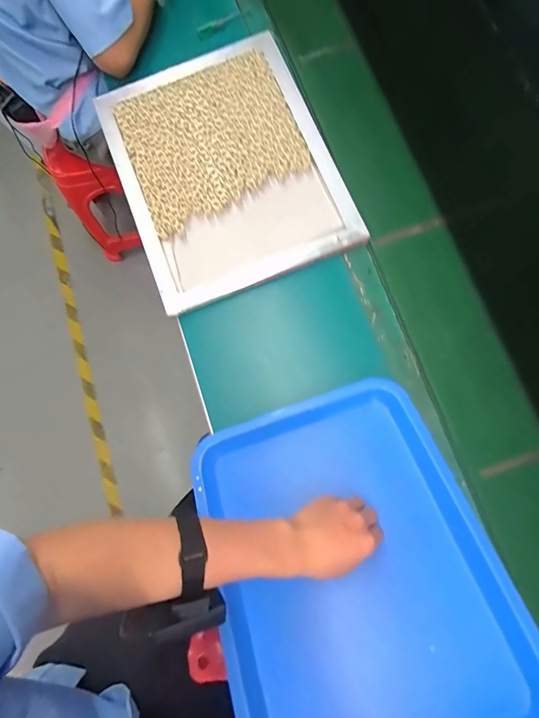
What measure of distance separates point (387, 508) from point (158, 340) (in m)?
1.706

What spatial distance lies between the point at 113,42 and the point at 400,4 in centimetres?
62.0

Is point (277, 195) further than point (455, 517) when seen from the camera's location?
Yes

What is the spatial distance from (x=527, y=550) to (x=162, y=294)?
2.444 ft

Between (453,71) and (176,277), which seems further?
(453,71)

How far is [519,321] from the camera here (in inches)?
28.55

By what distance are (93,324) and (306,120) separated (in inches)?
64.63

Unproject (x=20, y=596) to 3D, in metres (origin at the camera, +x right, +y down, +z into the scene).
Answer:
(-0.171, 0.163, 0.247)

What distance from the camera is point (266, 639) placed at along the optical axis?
1.544 feet

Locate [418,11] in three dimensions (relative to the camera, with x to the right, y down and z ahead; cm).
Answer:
(32.6, -76.2, 78.9)

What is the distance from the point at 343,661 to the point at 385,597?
0.090 meters

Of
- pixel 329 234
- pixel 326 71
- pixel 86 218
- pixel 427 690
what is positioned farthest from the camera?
pixel 86 218

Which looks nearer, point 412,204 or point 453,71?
point 412,204

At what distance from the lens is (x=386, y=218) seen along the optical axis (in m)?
0.688

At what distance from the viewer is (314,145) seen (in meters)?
0.645

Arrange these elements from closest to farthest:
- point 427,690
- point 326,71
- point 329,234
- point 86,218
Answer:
point 427,690 < point 329,234 < point 326,71 < point 86,218

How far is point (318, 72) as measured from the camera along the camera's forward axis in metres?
0.711

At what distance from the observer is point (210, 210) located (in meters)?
0.645

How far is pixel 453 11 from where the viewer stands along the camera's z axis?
2.585 ft

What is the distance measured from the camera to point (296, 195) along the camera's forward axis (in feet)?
2.100

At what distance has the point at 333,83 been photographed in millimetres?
708

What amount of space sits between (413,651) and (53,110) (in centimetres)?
123.3

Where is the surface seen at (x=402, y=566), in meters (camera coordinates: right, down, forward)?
(0.177, 0.278, 0.481)
